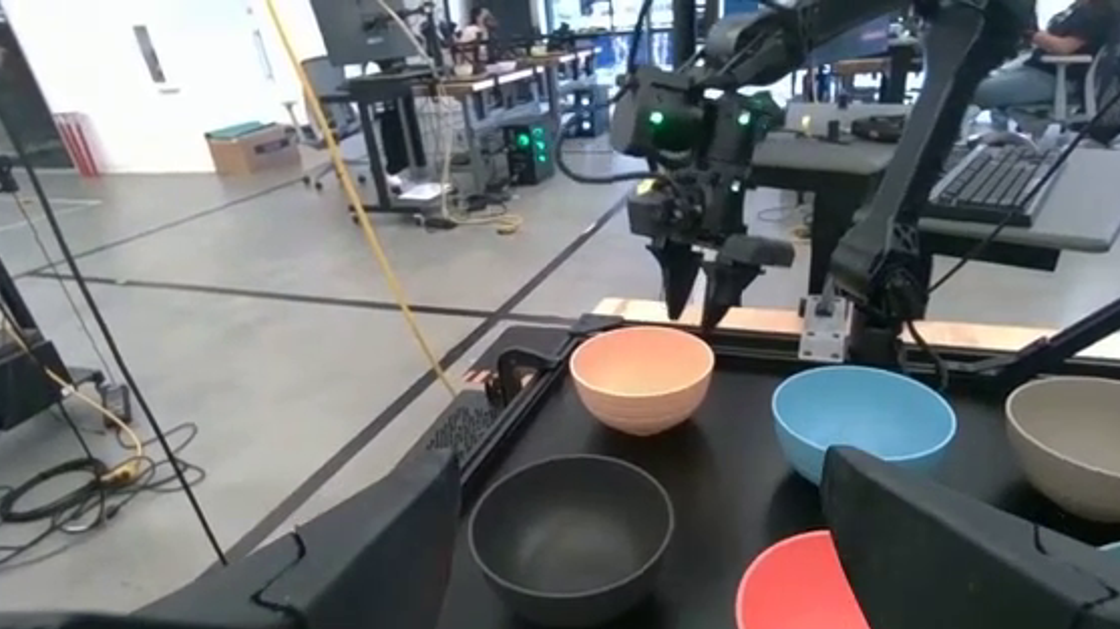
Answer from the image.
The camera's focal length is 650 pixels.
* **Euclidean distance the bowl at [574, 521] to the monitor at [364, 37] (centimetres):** 469.5
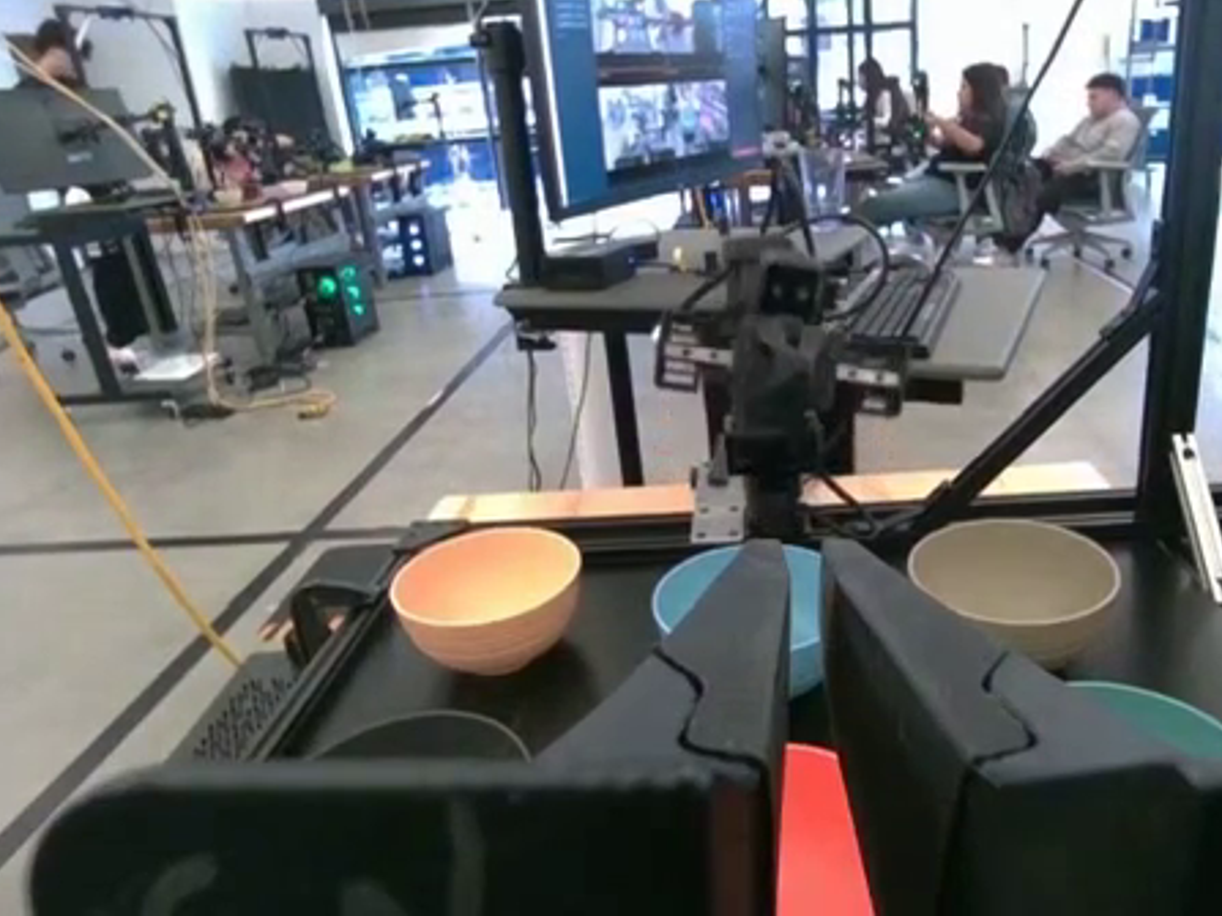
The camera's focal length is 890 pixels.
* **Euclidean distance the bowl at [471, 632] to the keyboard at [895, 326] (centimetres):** 80.2
